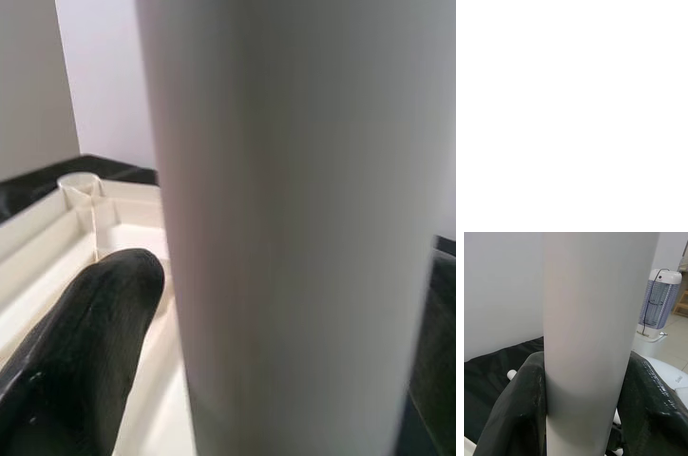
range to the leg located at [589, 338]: 0.060 meters
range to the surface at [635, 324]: 0.066 meters
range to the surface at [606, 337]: 0.060 meters
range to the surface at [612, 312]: 0.059 meters
